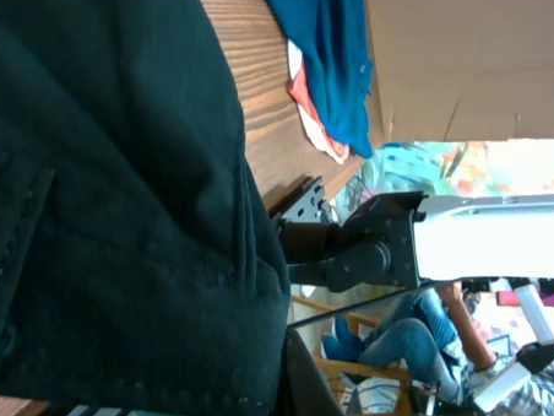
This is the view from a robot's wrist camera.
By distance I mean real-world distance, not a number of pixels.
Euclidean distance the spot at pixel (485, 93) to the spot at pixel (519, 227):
542 millimetres
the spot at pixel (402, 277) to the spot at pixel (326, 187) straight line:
272 millimetres
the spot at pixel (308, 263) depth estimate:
362 millimetres
